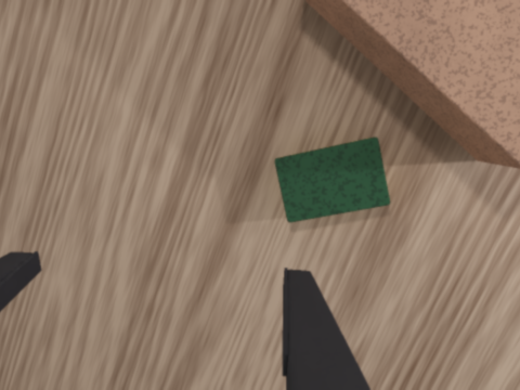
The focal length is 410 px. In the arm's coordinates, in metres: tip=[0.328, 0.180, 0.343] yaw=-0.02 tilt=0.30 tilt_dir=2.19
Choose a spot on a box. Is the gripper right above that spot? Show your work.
Box: at (490, 65)
Where the gripper would land: (296, 178)
Offset right in the image ≈ 0.119 m
Offset up in the image ≈ 0.083 m
Image right, in the arm's axes = (cos(yaw), sin(yaw)) = (cos(-0.02), sin(-0.02)) = (1.000, -0.020)
Image up, in the arm's axes = (-sin(yaw), cos(yaw)) = (0.020, 1.000)
Move = offset right × image right + offset up × image up = 0.119 × (1.000, -0.020) + 0.083 × (0.020, 1.000) = (0.121, 0.081) m
Goal = tip + move = (0.328, 0.180) + (0.121, 0.081) = (0.449, 0.261) m
Length of the move = √(0.121² + 0.081²) = 0.146 m
Lined up (within 0.02 m)? 0.146 ≥ 0.02, so no
